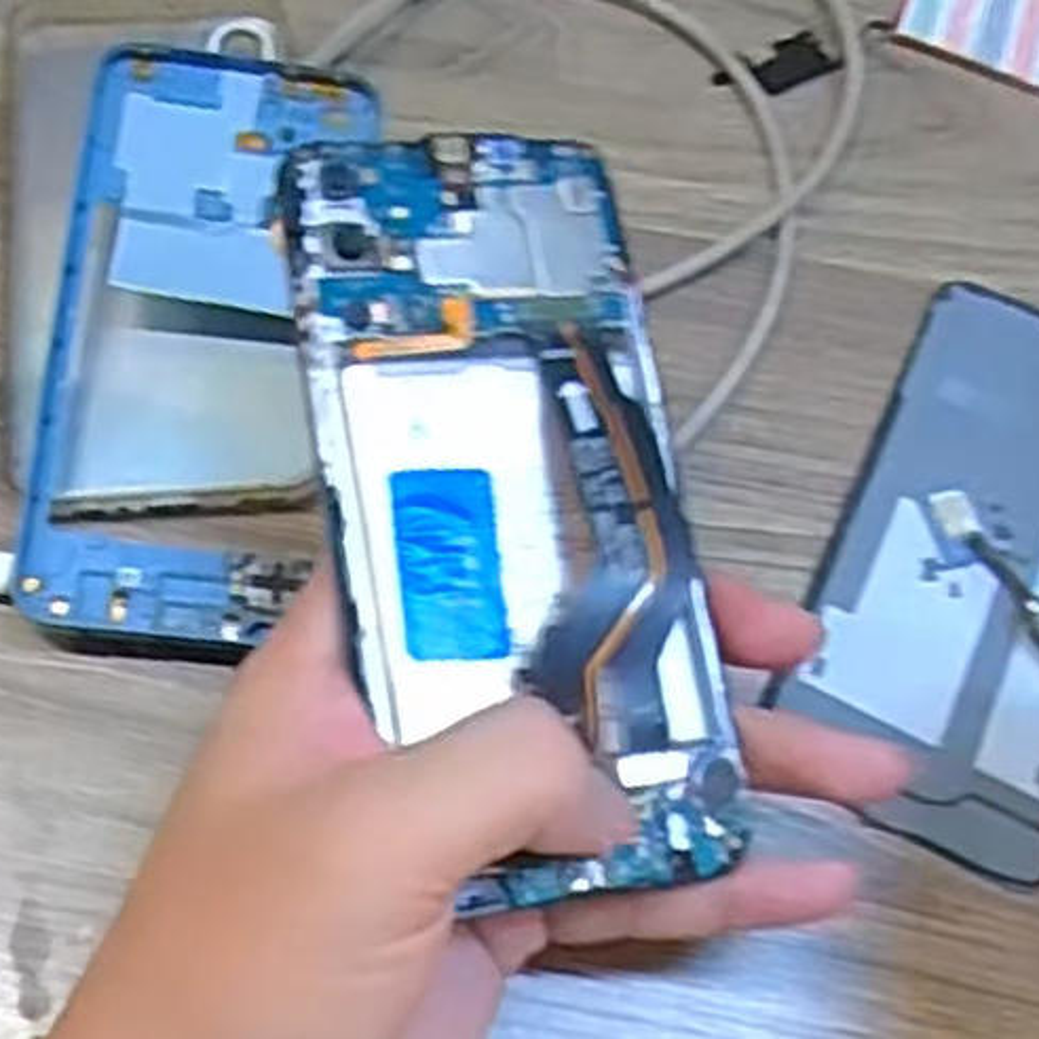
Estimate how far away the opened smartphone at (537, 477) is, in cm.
27.3
